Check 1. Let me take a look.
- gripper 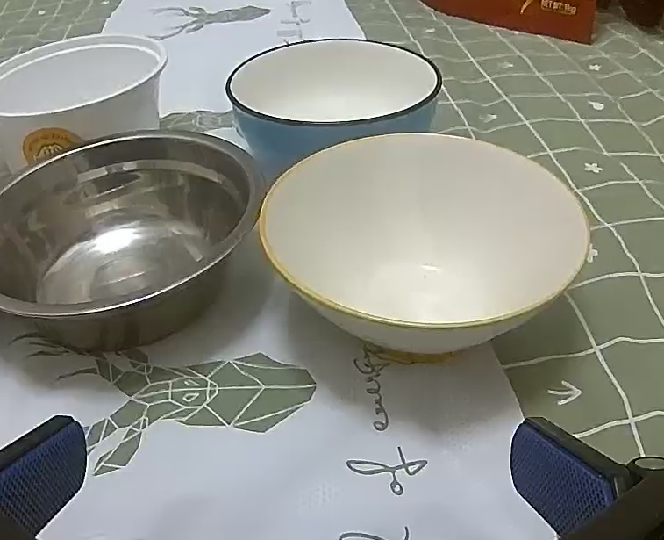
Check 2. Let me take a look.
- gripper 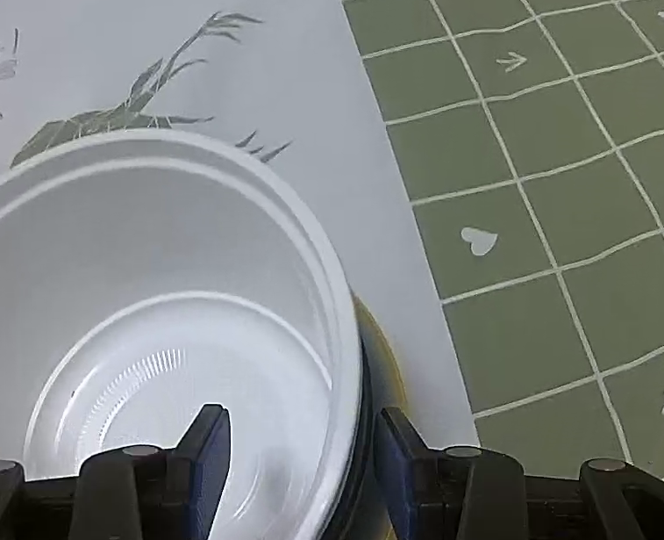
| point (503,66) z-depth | 12 inches |
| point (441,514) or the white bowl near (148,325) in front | Point (441,514) |
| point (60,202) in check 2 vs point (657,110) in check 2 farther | Point (657,110) in check 2 |
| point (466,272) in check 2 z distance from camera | 10 inches |
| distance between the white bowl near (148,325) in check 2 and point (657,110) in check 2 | 10 inches |
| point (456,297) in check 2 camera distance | 10 inches |
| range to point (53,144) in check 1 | 15 inches |
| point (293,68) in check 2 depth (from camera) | 13 inches |
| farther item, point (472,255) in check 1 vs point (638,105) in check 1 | Point (638,105) in check 1 |
